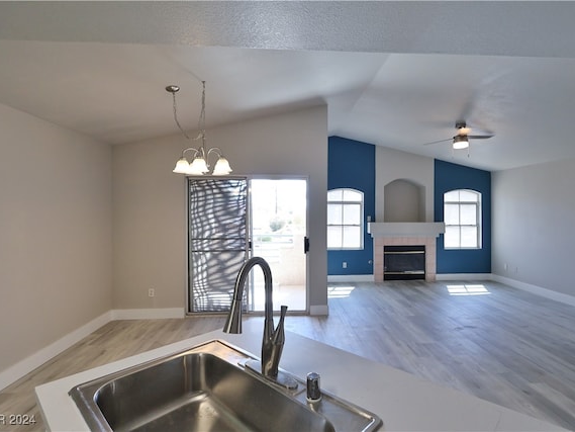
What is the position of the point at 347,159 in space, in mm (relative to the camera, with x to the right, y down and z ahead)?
(1363, -1283, 7067)

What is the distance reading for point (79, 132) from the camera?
3.76 m

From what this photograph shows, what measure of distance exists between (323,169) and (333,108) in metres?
1.08

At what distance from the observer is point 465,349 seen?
3355mm

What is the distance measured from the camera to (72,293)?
3674 millimetres

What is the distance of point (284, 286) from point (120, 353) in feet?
10.6

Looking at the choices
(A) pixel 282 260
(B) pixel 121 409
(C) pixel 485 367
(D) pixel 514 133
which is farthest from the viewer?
(A) pixel 282 260

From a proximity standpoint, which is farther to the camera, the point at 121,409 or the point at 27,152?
the point at 27,152

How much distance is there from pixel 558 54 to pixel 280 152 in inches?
132

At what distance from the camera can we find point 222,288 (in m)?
4.56

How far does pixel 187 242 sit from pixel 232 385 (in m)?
3.56

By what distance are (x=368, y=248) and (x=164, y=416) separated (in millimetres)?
6310

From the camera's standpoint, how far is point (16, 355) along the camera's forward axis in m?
2.91

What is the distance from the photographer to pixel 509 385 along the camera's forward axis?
103 inches

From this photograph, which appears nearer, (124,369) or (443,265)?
(124,369)

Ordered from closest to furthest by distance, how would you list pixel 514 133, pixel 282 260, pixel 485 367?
pixel 485 367 < pixel 514 133 < pixel 282 260

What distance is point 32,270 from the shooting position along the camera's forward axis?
10.1ft

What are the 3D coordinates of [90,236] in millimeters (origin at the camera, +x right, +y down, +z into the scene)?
(-2415, 248, 3993)

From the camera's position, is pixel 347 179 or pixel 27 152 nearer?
pixel 27 152

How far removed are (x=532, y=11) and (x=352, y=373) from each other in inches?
62.5

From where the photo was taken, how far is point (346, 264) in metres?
7.01

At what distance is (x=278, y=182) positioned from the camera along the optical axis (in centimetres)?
477

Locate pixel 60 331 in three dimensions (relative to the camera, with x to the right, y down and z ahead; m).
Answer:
(-2.41, 1.22, 3.46)
